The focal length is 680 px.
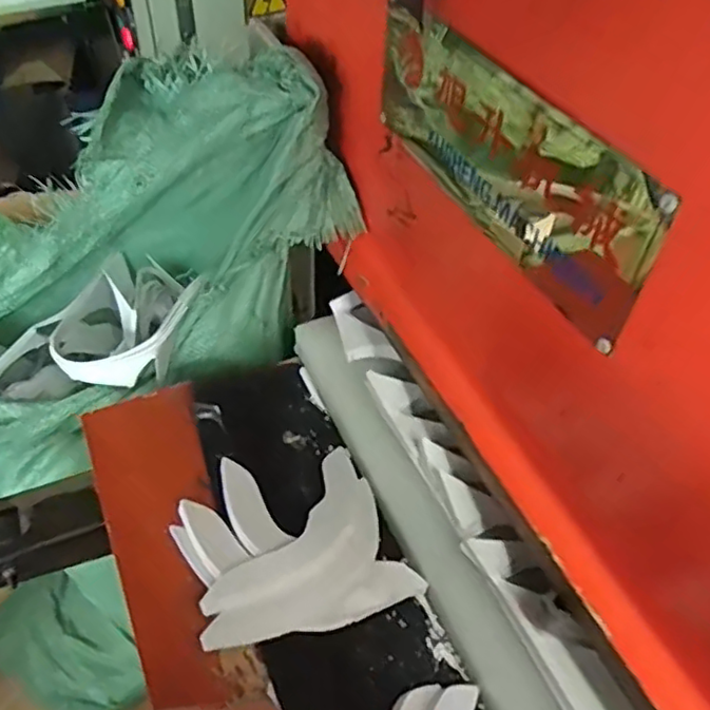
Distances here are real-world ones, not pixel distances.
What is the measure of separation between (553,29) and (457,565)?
0.37 m

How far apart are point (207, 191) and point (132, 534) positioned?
34.2 centimetres

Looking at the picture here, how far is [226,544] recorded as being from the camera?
539mm

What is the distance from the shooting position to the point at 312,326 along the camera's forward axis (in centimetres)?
69.2

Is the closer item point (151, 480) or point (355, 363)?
point (151, 480)

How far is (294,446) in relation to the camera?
0.63 m

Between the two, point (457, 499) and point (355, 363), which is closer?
point (457, 499)

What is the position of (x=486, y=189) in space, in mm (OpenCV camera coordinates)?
(83, -105, 440)

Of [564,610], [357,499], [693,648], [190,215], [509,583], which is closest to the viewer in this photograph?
[693,648]

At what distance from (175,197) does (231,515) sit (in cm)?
32.1

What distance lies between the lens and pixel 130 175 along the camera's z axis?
0.62 meters

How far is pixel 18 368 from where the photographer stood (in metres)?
0.76

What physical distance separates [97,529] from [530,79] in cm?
48.7

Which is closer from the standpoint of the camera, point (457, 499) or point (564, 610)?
point (564, 610)

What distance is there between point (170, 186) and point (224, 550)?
0.34m

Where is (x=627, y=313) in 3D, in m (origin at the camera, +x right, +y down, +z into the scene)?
(0.139, -0.021, 0.365)

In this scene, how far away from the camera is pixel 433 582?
1.764ft

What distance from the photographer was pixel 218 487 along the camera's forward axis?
1.897ft

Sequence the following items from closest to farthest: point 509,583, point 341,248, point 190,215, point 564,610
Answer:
point 564,610
point 509,583
point 341,248
point 190,215

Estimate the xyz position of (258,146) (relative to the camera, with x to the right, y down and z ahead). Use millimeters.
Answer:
(-90, -194, 624)

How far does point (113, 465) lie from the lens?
597 mm

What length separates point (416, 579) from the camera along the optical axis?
0.54 meters
